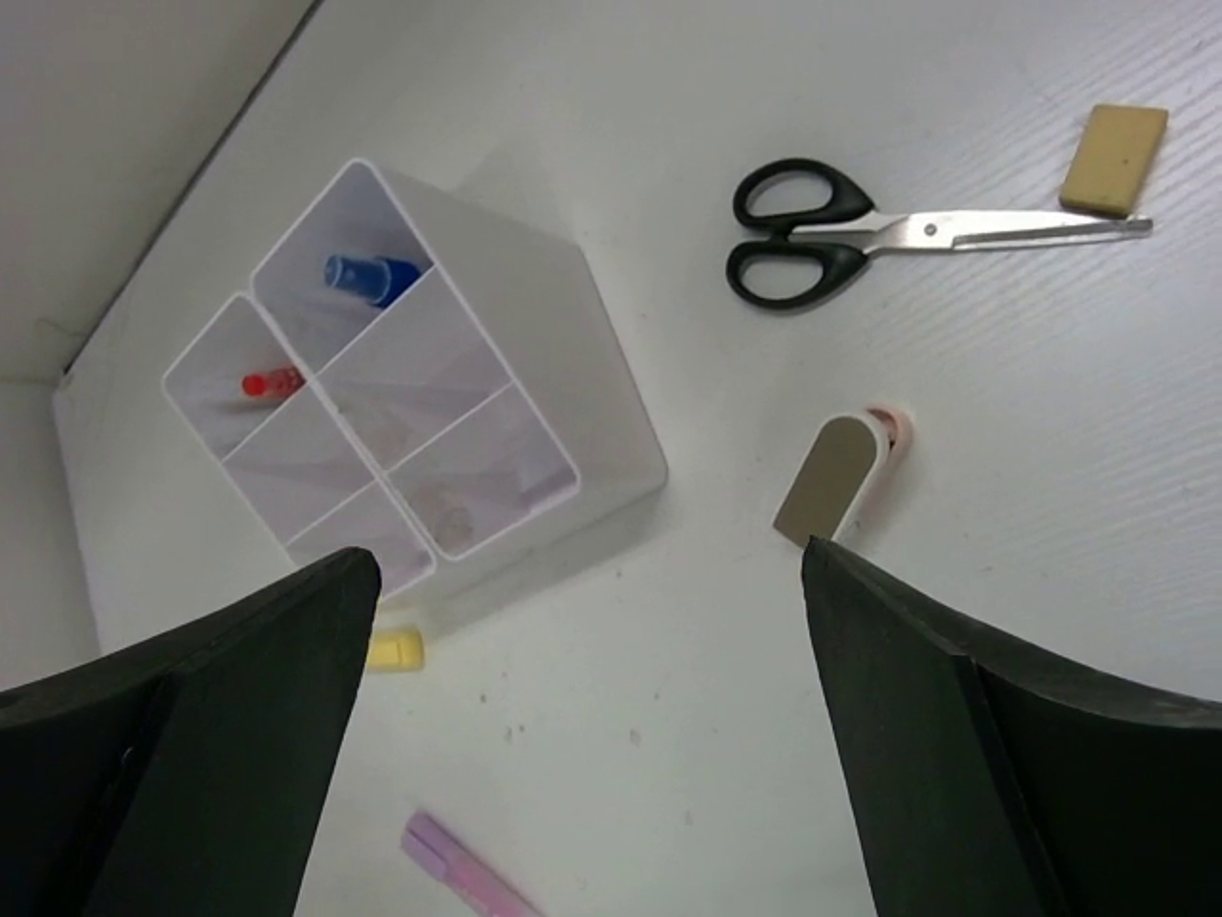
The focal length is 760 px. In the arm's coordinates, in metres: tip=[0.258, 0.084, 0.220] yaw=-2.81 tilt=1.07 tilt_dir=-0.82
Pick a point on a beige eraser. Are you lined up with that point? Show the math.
Beige eraser: pixel (1121, 134)
Going straight down, the gripper lands at: (897, 530)
Gap right in the picture ≈ 0.083 m
Gap up in the picture ≈ 0.133 m
Picture right, in the arm's axes = (cos(yaw), sin(yaw)) = (cos(-2.81), sin(-2.81)) = (-0.946, -0.326)
Picture up, in the arm's axes = (-sin(yaw), cos(yaw)) = (0.326, -0.946)
Move = gap right * picture right + gap up * picture up = 0.083 * (-0.946, -0.326) + 0.133 * (0.326, -0.946) = (-0.035, -0.153) m
Target = tip + move = (0.258, 0.084) + (-0.035, -0.153) = (0.223, -0.069) m
Distance to move = sqrt((-0.035)^2 + (-0.153)^2) = 0.157 m
Lined up (within 0.02 m)? 0.157 >= 0.02, so no
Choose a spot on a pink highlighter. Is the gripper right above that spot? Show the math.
Pink highlighter: pixel (443, 858)
Going straight down, the gripper lands at: (897, 530)
Gap right in the picture ≈ -0.269 m
Gap up in the picture ≈ -0.197 m
Picture right, in the arm's axes = (cos(yaw), sin(yaw)) = (cos(-2.81), sin(-2.81)) = (-0.946, -0.326)
Picture up, in the arm's axes = (-sin(yaw), cos(yaw)) = (0.326, -0.946)
Move = gap right * picture right + gap up * picture up = -0.269 * (-0.946, -0.326) + (-0.197) * (0.326, -0.946) = (0.190, 0.274) m
Target = tip + move = (0.258, 0.084) + (0.190, 0.274) = (0.448, 0.358) m
Distance to move = sqrt(0.190^2 + 0.274^2) = 0.333 m
Lined up (within 0.02 m)? 0.333 >= 0.02, so no
